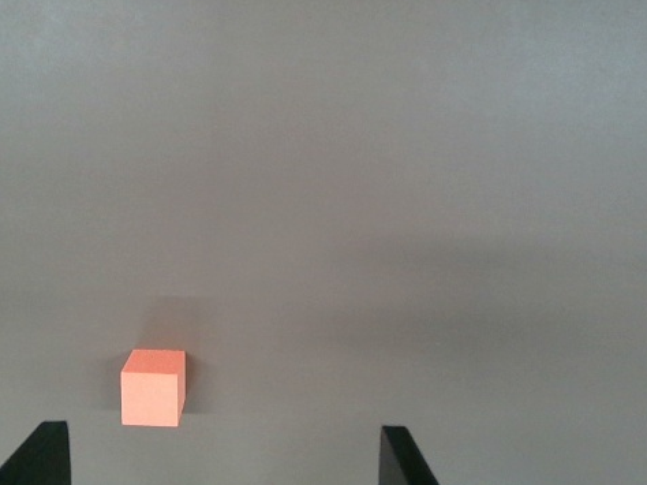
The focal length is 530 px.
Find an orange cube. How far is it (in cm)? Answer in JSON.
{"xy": [153, 385], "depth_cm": 56.4}
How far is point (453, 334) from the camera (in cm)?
61.3
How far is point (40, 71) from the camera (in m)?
0.536
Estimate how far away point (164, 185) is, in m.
0.567
